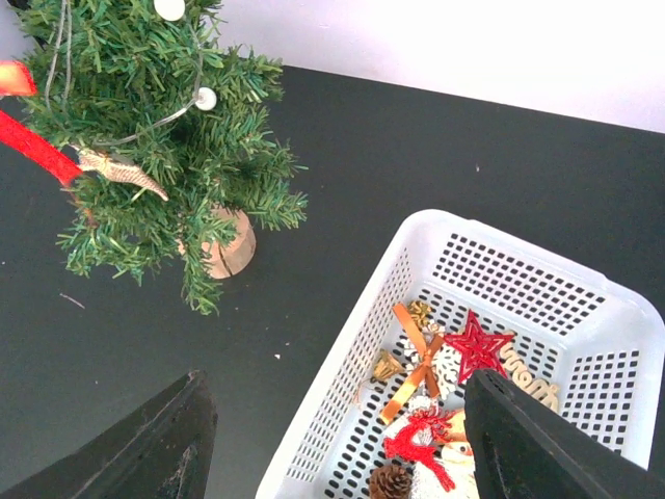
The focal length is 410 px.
Q: Please compare the pine cone at (390, 481) and the gold bow at (423, 363) and say which is nearer to the camera.
A: pine cone
Q: Please compare the gold ornament at (123, 171) and the basket at (499, 234) and say which is nearer to the camera.
A: gold ornament
Q: Please compare the red star at (479, 345) and the spot at (315, 212) and say which is nearer to the camera.
A: red star at (479, 345)
